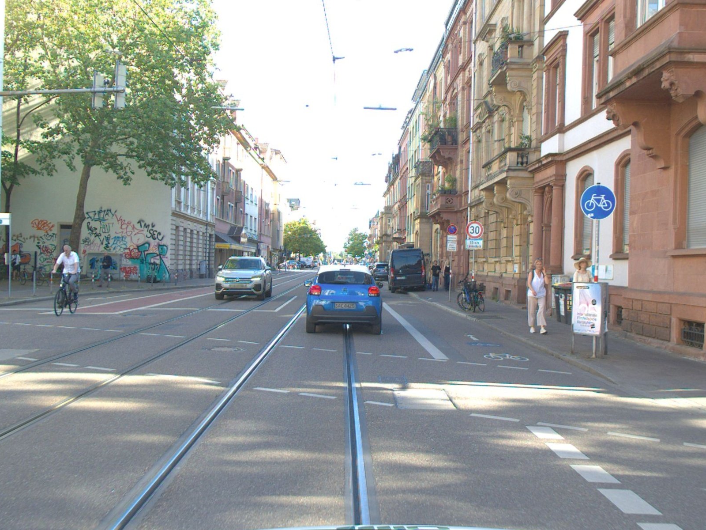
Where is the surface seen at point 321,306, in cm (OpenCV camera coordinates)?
(-66, 84, 1512)

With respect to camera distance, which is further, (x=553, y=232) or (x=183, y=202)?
(x=183, y=202)

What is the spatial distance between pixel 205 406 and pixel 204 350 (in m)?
4.58

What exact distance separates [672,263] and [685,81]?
12.4 feet

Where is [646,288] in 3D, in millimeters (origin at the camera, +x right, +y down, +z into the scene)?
(6200, 473, 15037)

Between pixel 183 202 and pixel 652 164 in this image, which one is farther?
pixel 183 202

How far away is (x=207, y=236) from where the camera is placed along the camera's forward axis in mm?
57828

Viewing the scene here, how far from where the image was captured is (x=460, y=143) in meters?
41.5

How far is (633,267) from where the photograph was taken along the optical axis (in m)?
15.7

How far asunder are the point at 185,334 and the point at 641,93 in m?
10.1

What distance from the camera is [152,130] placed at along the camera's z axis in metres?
36.6

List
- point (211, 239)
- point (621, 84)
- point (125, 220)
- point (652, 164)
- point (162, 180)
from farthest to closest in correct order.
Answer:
1. point (211, 239)
2. point (125, 220)
3. point (162, 180)
4. point (652, 164)
5. point (621, 84)

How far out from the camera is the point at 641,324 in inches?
589

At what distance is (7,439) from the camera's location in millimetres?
6051

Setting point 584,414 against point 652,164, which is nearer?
point 584,414

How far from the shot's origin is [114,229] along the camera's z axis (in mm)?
45338

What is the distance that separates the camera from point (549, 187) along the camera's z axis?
23290mm

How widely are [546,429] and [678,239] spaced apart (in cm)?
830

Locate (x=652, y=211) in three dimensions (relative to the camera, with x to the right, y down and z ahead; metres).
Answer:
(6.23, -1.06, 14.81)

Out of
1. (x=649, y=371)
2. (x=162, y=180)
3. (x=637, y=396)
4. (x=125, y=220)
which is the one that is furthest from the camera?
(x=125, y=220)

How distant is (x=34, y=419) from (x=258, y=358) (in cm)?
474

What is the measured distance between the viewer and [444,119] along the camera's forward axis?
1973 inches

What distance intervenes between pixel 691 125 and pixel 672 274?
2.72m
